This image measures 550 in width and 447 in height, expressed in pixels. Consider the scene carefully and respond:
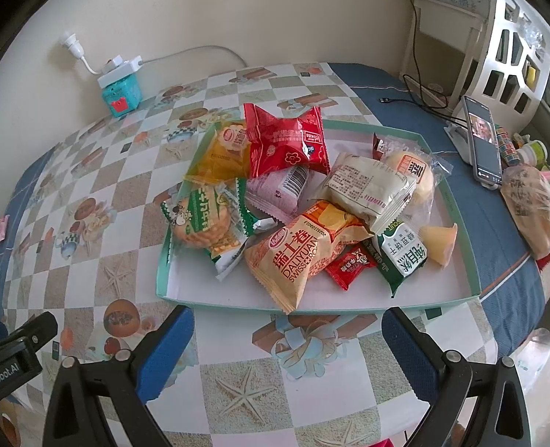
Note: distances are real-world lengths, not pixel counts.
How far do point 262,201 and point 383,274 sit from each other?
0.128 metres

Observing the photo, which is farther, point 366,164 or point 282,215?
point 282,215

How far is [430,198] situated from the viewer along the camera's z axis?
17.8cm

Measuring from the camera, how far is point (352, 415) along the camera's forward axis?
11.9cm

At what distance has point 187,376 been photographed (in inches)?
5.75

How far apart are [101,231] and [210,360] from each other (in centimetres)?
21.9

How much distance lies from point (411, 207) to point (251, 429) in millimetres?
242

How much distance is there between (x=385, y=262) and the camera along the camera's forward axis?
175mm

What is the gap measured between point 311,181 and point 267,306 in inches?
5.13

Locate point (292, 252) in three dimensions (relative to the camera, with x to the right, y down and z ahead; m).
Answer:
(0.013, 0.020, 0.161)

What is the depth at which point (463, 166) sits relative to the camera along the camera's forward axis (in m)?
0.269

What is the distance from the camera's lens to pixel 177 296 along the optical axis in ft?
0.609

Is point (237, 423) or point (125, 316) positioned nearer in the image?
point (237, 423)

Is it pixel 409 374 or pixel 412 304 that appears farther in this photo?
pixel 412 304

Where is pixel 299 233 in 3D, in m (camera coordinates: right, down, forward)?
(0.018, 0.007, 0.167)

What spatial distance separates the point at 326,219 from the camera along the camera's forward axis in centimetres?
17.4

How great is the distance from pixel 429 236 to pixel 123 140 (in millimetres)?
501

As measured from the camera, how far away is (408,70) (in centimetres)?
45.9

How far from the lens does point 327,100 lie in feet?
1.166

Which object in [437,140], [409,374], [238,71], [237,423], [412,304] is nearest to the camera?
[409,374]

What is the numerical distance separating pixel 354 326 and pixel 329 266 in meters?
0.056

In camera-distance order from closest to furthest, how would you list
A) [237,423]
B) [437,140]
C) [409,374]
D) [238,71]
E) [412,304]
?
[409,374]
[237,423]
[412,304]
[437,140]
[238,71]

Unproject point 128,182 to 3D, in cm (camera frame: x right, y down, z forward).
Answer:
(-21.4, -6.4, 27.7)
